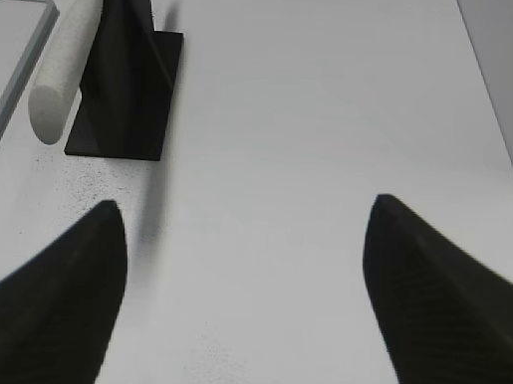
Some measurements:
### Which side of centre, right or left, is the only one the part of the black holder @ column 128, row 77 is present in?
Left

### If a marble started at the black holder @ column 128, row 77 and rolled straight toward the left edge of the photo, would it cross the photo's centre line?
No

